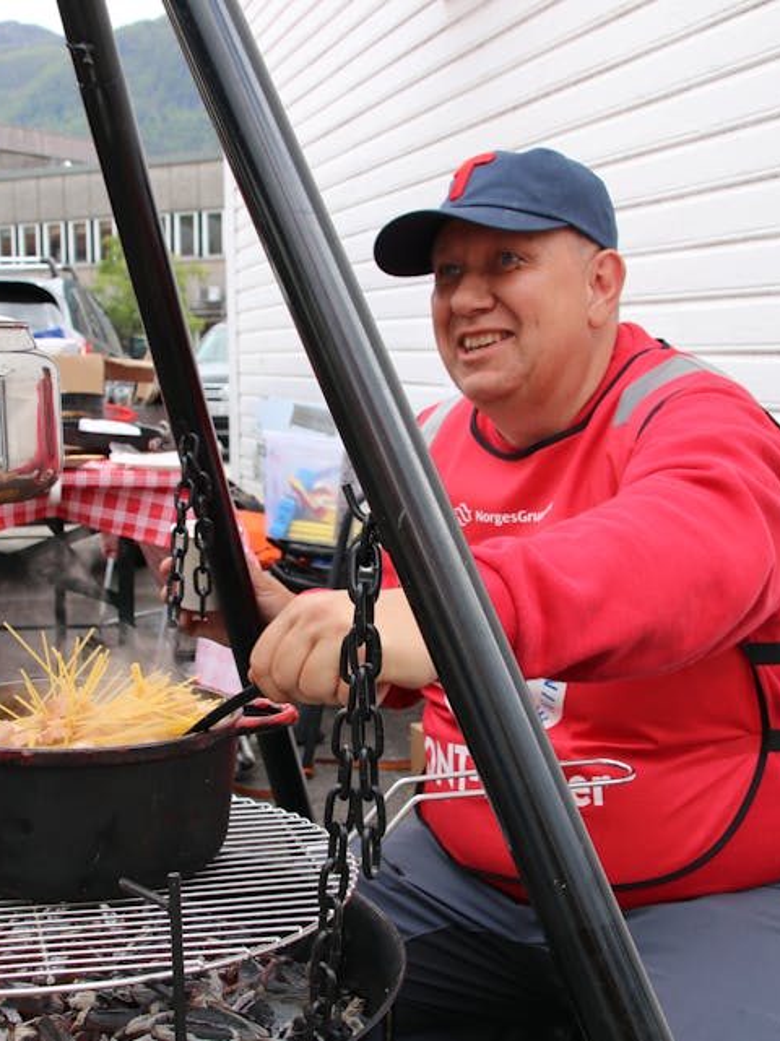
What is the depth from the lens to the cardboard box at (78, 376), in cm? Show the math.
Edge pixels: (52, 360), (103, 360)
True span across the view: about 22.2 cm
Span in the image = 103 - 52 = 51 px
Focal length: about 1250 px
Distance from the camera = focal length * true span / span in the image = 1250 * 22.2 / 51 = 544.1 cm
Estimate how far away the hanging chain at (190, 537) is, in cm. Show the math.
Edge pixels: (182, 437), (203, 619)
True span across the view: about 29.7 cm
Span in the image = sqrt((203 - 182)^2 + (619 - 437)^2) = 183 px
Distance from the camera = focal length * true span / span in the image = 1250 * 29.7 / 183 = 202.9 cm
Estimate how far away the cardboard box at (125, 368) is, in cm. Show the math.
Edge pixels: (103, 368), (155, 373)
True span across the view: about 33.4 cm
Span in the image = sqrt((155 - 103)^2 + (373 - 368)^2) = 52 px
Distance from the camera = focal length * true span / span in the image = 1250 * 33.4 / 52 = 802.9 cm
